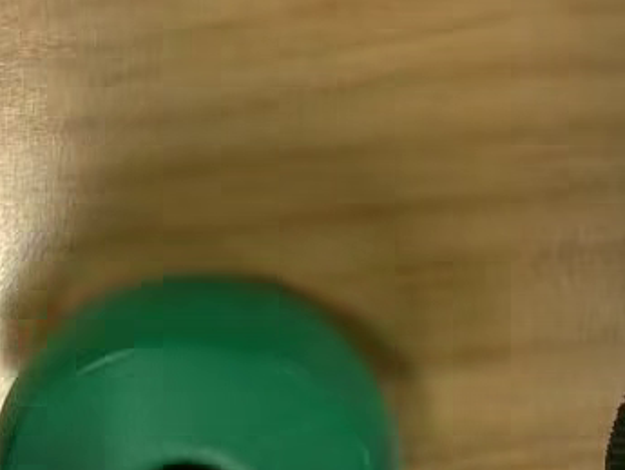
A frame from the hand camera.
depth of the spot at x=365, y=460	10 cm
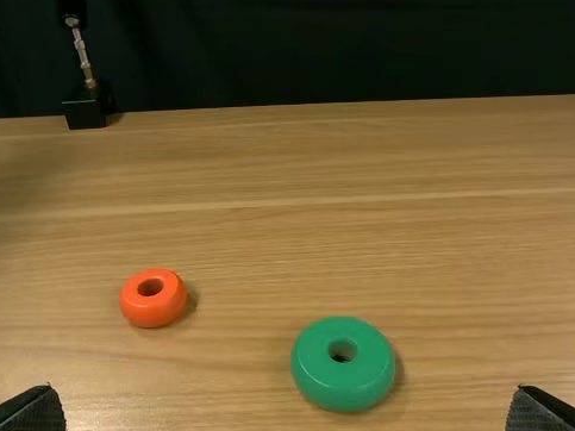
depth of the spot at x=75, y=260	36 cm
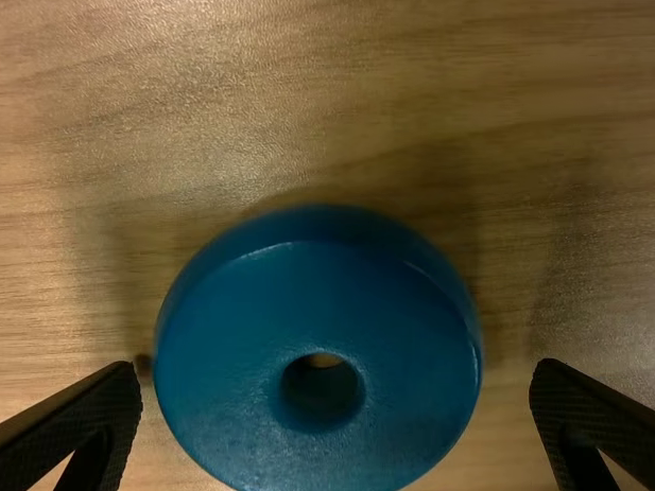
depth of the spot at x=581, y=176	8 cm
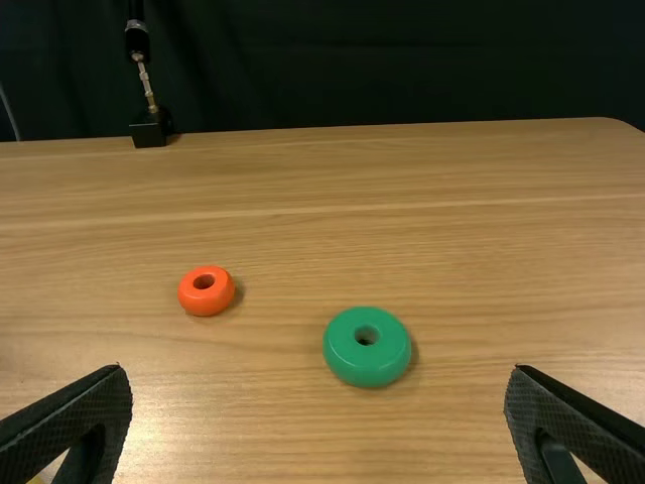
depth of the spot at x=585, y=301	30 cm
